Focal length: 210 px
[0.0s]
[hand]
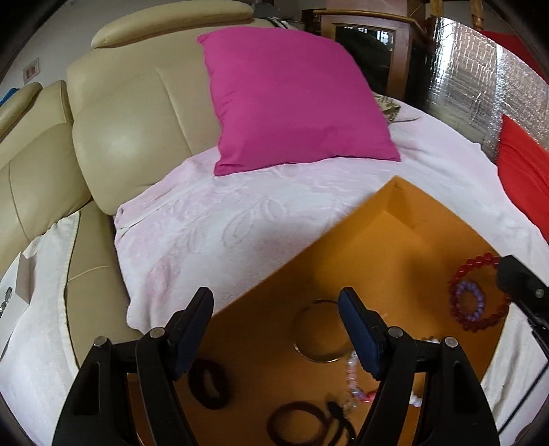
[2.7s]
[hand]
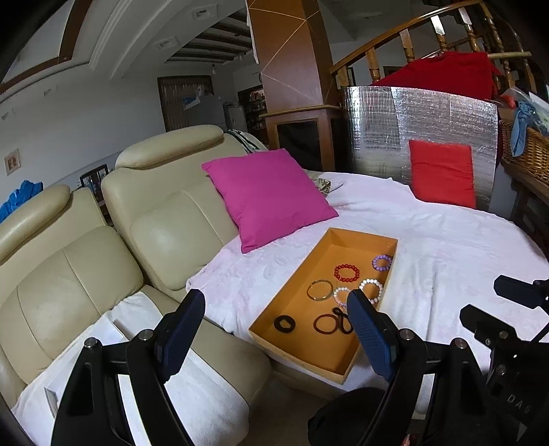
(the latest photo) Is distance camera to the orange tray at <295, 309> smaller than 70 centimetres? Yes.
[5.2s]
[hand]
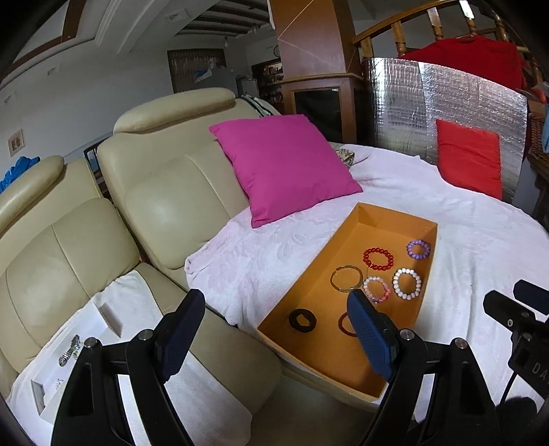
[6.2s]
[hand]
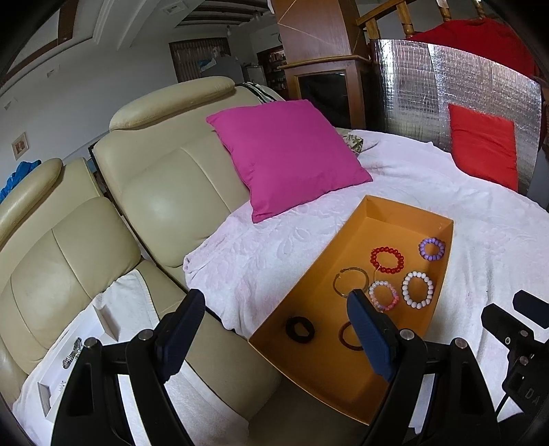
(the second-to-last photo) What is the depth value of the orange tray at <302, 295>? Approx. 36.1 centimetres.
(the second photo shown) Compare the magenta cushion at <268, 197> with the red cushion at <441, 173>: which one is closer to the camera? The magenta cushion.
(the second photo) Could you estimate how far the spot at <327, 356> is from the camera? Approx. 33.3 centimetres.
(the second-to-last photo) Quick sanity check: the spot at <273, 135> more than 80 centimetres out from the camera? No.
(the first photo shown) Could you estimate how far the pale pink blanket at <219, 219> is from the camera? Approx. 28.0 centimetres.
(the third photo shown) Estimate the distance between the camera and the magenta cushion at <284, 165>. Approx. 57.5 centimetres.
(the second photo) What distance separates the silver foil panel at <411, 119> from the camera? Approx. 89.2 centimetres.
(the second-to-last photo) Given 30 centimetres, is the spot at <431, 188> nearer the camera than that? No.
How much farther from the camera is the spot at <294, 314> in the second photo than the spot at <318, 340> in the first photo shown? 26.6 centimetres.
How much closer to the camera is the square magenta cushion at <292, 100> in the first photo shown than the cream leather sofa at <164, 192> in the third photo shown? 23.2 centimetres.
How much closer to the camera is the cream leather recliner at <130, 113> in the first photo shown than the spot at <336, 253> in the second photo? 28.1 centimetres.
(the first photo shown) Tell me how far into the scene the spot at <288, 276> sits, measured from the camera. Approx. 17.6 centimetres.
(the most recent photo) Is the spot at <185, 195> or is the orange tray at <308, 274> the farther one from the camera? The spot at <185, 195>.
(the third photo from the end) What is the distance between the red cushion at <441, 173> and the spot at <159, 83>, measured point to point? Approx. 507.8 centimetres.
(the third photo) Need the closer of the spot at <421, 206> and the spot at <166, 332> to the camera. The spot at <166, 332>.
